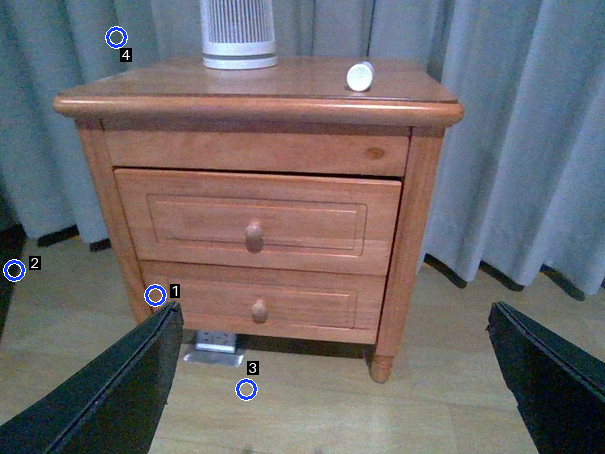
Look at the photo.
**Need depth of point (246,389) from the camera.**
67.1 centimetres

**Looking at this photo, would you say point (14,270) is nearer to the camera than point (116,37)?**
Nope

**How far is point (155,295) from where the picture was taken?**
60.4 centimetres

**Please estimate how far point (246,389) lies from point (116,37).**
75.4 centimetres

